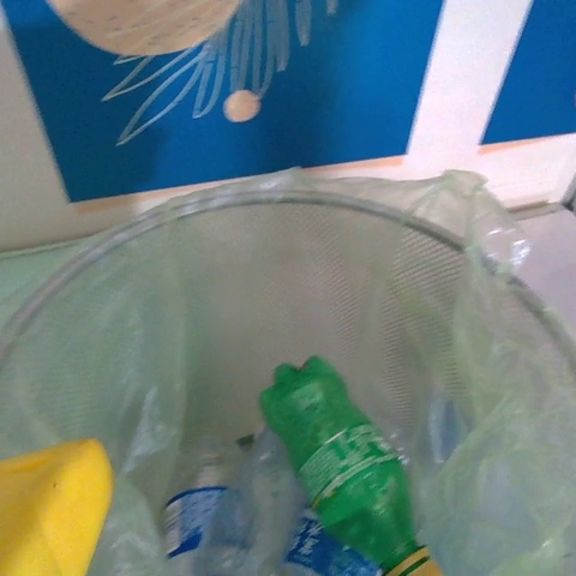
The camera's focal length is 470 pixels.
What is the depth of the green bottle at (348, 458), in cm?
28.8
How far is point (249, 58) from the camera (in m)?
0.465
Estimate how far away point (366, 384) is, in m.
0.348
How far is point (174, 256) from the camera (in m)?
0.275
